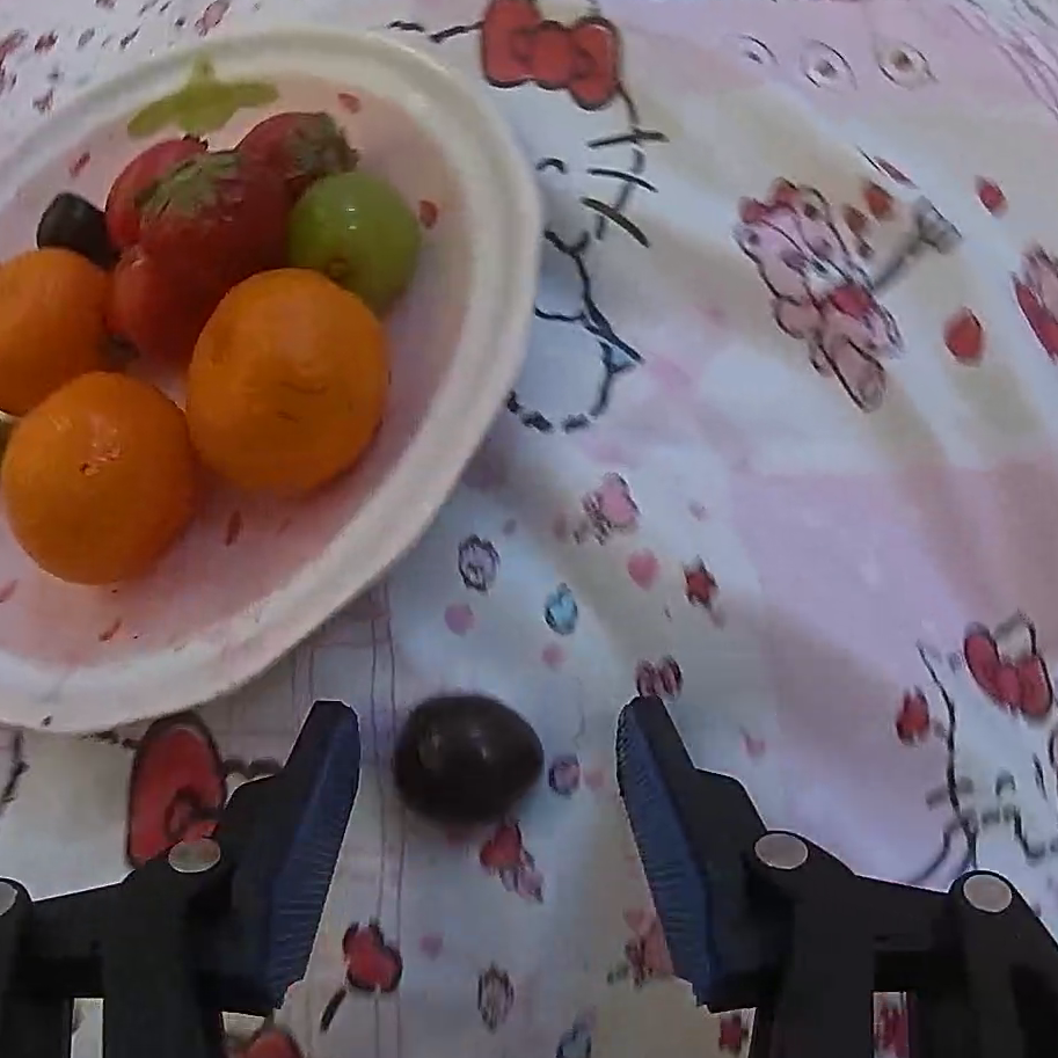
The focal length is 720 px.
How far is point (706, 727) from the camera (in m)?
0.115
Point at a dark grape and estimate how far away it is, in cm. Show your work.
Pixel: (468, 761)
Endpoints: (400, 727), (529, 792)
Apparent span = sqrt((529 - 400)**2 + (792 - 727)**2) = 144 px
True span ~ 2.5 cm
Depth = focal length * true span / apparent span = 720 * 2.5 / 144 = 12.5 cm
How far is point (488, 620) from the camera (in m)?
0.131
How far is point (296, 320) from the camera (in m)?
0.121
